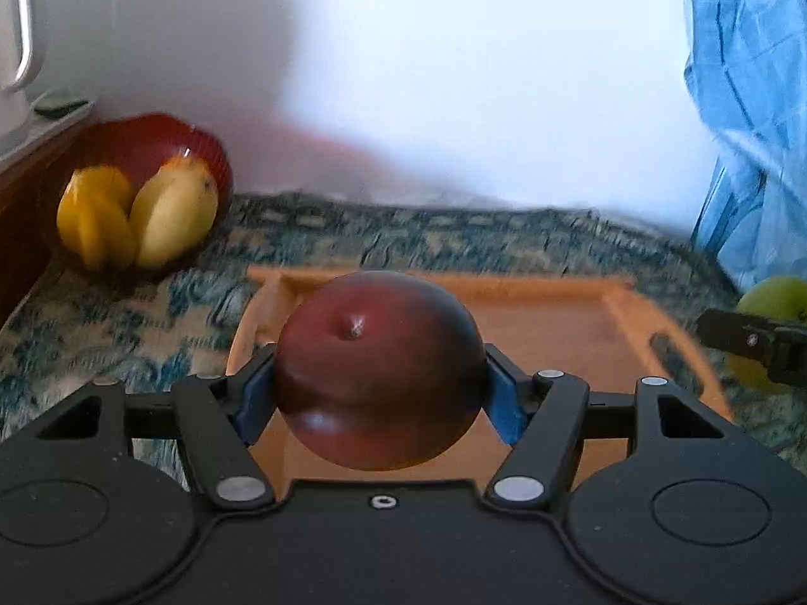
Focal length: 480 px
Question: In this image, which is closer: the dark red apple seen at x=379, y=359 or the wooden tray seen at x=591, y=328? Reply in plain English.
Answer: The dark red apple is in front.

Question: how wide the dark red apple seen at x=379, y=359 is? Reply in plain English.
Answer: Around 5.8cm, I'd say.

Question: What's the camera's distance to the red bowl seen at x=139, y=145? Reply in plain English.
Answer: Around 48.9cm.

